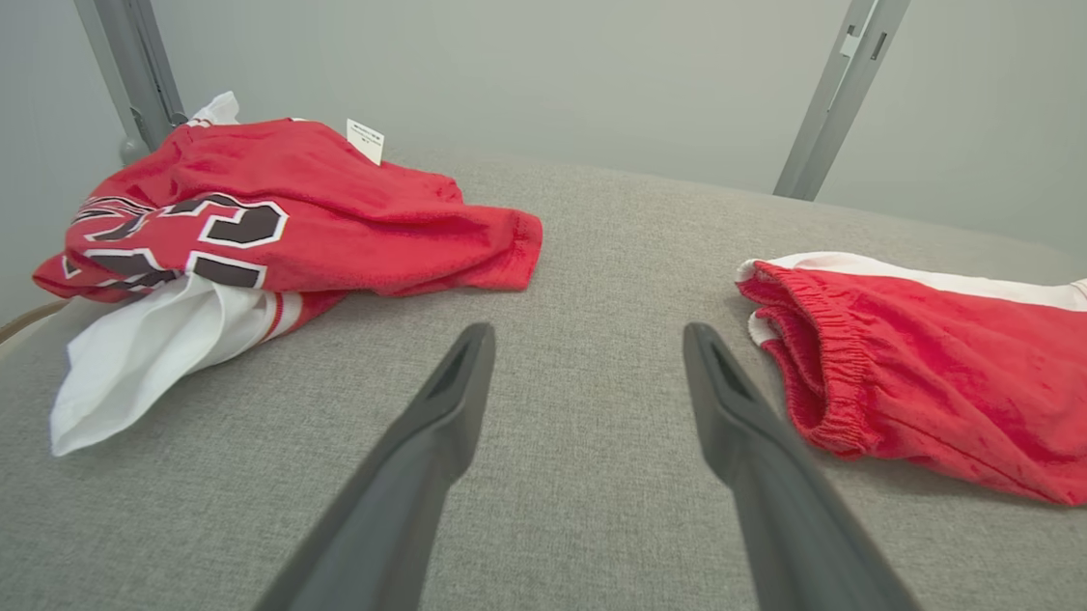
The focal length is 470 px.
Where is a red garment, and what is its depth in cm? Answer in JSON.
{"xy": [258, 208], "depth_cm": 22.5}
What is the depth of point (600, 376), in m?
0.238
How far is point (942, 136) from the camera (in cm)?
70.7
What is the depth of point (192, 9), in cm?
63.9
